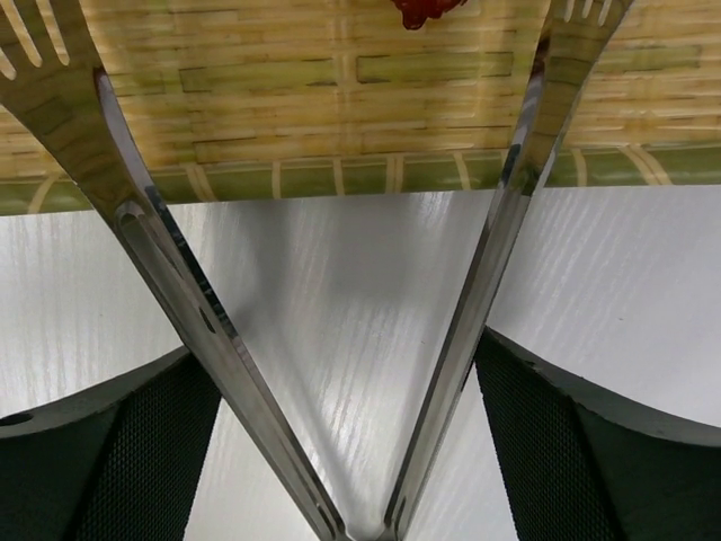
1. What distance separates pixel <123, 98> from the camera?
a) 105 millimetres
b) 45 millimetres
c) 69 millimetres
a)
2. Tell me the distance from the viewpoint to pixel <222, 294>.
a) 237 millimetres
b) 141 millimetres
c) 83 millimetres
b)
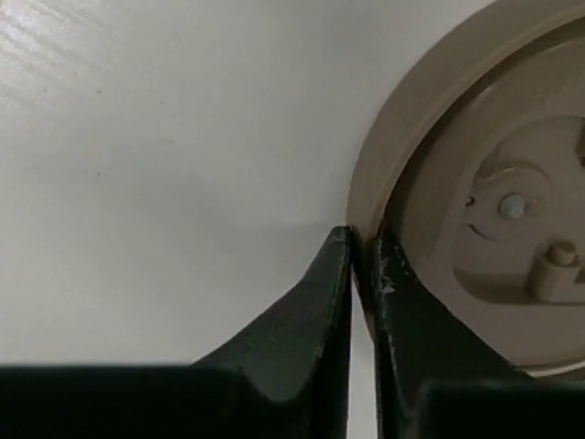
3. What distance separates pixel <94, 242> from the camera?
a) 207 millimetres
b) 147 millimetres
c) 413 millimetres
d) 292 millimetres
b)
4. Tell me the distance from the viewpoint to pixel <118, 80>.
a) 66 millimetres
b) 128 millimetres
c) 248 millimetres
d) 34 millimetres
b)
